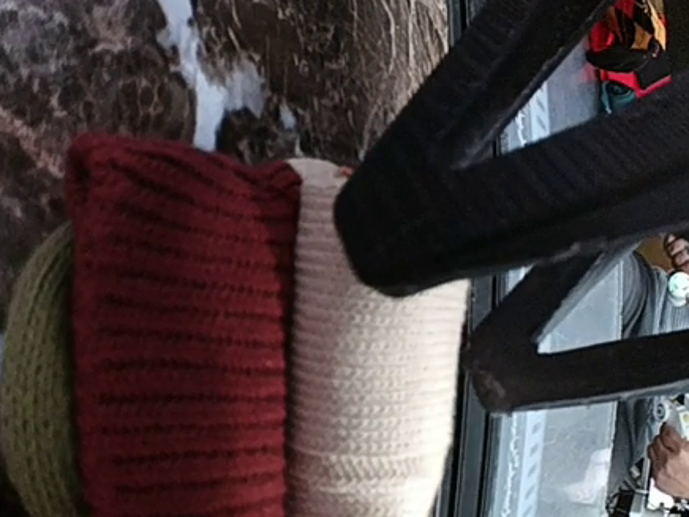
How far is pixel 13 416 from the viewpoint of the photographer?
48 millimetres

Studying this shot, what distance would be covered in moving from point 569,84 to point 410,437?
343 mm

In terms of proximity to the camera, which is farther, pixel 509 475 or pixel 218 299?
pixel 509 475

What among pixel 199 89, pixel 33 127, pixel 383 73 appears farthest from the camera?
pixel 383 73

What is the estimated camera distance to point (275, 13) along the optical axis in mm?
102

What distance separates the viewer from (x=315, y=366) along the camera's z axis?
75 millimetres

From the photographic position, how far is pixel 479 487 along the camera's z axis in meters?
0.194

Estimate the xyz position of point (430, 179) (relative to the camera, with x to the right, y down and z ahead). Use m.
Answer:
(0.010, -0.009, 0.063)

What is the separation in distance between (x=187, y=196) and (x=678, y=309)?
0.997 metres

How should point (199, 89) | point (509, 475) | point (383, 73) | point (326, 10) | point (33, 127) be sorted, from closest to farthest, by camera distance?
1. point (33, 127)
2. point (199, 89)
3. point (326, 10)
4. point (383, 73)
5. point (509, 475)

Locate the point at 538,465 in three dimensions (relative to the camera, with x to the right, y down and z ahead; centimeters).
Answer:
(10.0, 10.6, 25.4)

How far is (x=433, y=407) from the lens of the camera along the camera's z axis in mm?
80

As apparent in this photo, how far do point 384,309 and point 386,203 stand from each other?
0.057 ft

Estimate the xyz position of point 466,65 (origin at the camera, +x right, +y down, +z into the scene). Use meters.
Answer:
(0.015, -0.024, 0.064)

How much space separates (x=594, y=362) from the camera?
91 millimetres

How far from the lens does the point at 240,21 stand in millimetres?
93

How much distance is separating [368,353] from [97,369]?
3.7cm

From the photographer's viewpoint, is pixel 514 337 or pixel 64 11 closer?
pixel 64 11

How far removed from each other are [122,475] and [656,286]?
0.989 m

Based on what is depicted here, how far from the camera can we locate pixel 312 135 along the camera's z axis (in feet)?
0.363

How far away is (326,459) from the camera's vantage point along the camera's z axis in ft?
0.239

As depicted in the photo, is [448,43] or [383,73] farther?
[448,43]

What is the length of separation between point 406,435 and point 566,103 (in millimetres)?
313
